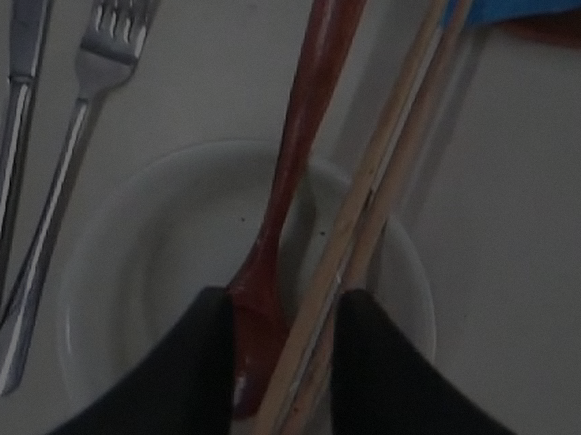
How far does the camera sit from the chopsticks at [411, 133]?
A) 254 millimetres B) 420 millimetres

A)

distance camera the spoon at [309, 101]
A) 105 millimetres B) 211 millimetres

B)

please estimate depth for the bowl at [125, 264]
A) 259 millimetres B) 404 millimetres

A)

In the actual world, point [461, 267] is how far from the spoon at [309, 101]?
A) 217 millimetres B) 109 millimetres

B)

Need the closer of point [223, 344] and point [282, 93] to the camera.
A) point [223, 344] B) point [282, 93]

A)

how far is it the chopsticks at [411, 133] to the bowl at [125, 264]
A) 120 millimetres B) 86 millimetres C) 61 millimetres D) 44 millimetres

A)

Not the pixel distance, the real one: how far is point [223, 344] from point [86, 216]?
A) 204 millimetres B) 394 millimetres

A)

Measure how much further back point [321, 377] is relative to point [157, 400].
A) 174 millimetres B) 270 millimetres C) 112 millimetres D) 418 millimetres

A)

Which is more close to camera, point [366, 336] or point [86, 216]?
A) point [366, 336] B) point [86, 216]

A)

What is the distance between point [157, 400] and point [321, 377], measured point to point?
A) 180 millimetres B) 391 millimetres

A)

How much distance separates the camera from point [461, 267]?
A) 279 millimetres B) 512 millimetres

A)

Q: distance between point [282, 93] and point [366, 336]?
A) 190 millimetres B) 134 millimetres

A)

